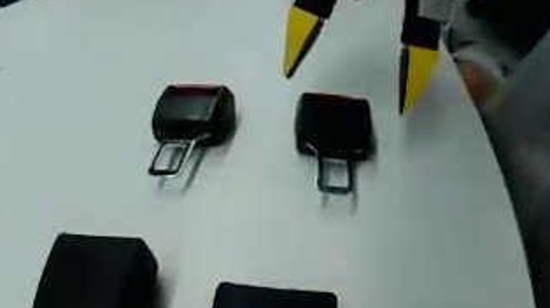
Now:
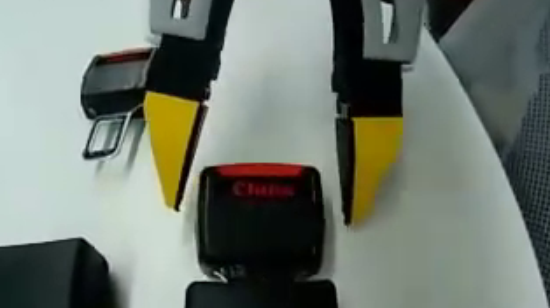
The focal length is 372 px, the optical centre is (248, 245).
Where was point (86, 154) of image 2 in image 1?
[151, 170]
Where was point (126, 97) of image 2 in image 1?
[193, 126]
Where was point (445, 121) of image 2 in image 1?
[471, 182]
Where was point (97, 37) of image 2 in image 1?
[169, 66]
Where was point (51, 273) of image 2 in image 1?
[109, 262]
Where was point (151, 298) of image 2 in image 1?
[188, 298]
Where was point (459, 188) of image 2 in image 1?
[473, 244]
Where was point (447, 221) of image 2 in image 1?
[456, 272]
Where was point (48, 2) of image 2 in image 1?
[126, 21]
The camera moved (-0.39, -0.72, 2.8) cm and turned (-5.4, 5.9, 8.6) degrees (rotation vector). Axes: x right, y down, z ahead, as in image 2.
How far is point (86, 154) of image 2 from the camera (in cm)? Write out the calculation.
In image 1: (151, 170)
Lens distortion: too large to triangulate
Estimated depth ≈ 18.7 cm
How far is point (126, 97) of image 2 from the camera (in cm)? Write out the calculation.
In image 1: (193, 126)
Lens distortion: too large to triangulate
Estimated depth ≈ 19.3 cm
